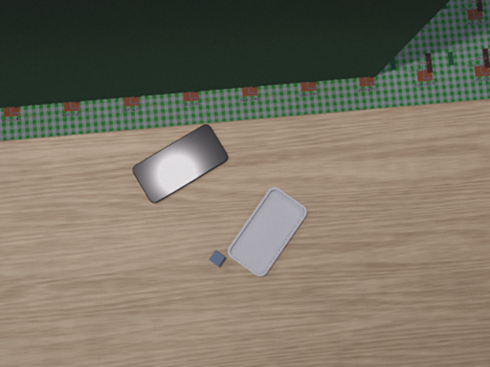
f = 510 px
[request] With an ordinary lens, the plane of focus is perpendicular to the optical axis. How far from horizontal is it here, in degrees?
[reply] 4
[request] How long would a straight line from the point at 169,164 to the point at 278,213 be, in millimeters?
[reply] 210
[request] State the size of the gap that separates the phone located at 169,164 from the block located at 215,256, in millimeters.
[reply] 123
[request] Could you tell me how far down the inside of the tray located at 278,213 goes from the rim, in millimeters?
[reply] 8
